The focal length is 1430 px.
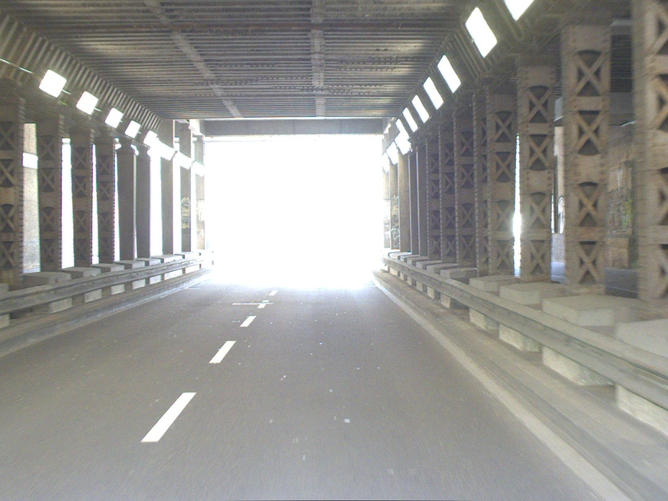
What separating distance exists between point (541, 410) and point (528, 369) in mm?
2056

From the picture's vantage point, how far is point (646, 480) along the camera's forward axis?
7.93 m

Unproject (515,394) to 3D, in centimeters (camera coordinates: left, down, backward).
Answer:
(-170, 133, -1333)

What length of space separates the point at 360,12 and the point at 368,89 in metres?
11.9

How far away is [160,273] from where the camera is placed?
3660 centimetres

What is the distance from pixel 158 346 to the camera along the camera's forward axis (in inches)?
734

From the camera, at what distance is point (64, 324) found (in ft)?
71.7

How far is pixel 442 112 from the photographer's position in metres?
31.2

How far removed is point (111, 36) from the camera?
23609mm

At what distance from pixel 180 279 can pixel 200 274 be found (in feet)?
15.1

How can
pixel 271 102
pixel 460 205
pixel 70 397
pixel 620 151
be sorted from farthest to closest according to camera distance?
pixel 271 102 > pixel 460 205 > pixel 620 151 > pixel 70 397

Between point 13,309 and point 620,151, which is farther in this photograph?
point 13,309

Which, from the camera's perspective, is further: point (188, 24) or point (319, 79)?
point (319, 79)

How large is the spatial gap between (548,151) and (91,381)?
669 centimetres

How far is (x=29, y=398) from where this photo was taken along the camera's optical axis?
13123 millimetres

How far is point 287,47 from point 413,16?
4.35 metres

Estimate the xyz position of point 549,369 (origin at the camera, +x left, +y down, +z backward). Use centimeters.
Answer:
(-204, 112, -1354)

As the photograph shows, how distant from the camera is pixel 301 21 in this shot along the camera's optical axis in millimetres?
21702

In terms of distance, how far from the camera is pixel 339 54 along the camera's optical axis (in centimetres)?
2629

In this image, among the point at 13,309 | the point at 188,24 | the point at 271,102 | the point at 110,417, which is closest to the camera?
the point at 110,417

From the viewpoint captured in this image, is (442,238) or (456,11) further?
(442,238)

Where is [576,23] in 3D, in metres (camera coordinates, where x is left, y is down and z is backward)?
(-2.46, -2.29, -14.50)

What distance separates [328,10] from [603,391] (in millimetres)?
10187
